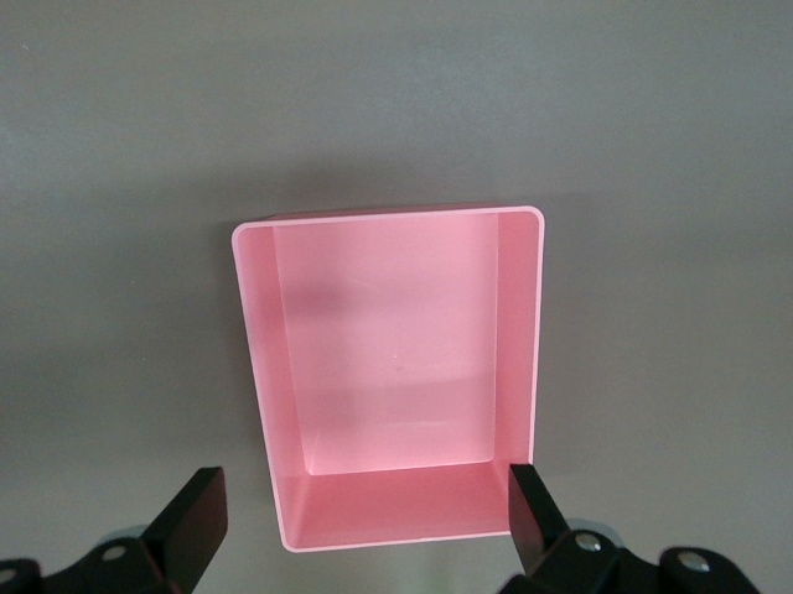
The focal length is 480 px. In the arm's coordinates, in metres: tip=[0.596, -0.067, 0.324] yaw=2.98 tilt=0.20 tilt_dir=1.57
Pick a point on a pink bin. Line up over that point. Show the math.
Pink bin: at (392, 321)
Going straight down, the gripper lands at: (373, 259)
Error right in the picture ≈ 0.017 m
Error up in the picture ≈ -0.066 m
Picture right, in the arm's axes = (cos(yaw), sin(yaw)) = (cos(2.98), sin(2.98)) = (-0.987, 0.161)
Picture up, in the arm's axes = (-sin(yaw), cos(yaw)) = (-0.161, -0.987)
Move = error right × picture right + error up × picture up = 0.017 × (-0.987, 0.161) + (-0.066) × (-0.161, -0.987) = (-0.006, 0.068) m
New position = tip + move = (0.596, -0.067) + (-0.006, 0.068) = (0.590, 0.001) m
Distance to move = √((-0.006)² + 0.068²) = 0.068 m
Lined up before moving (within 0.02 m)? 0.068 ≥ 0.02, so no
